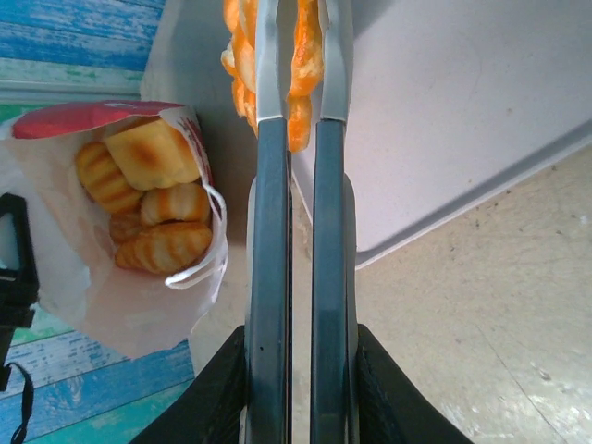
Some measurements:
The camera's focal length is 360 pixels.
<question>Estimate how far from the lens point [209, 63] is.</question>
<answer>44.1 centimetres</answer>
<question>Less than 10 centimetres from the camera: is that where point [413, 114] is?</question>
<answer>No</answer>
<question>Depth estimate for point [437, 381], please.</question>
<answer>22.0 centimetres</answer>
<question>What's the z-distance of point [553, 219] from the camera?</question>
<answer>15.5 centimetres</answer>
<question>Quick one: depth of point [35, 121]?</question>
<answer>26.3 centimetres</answer>
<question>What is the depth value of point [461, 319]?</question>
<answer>20.0 centimetres</answer>
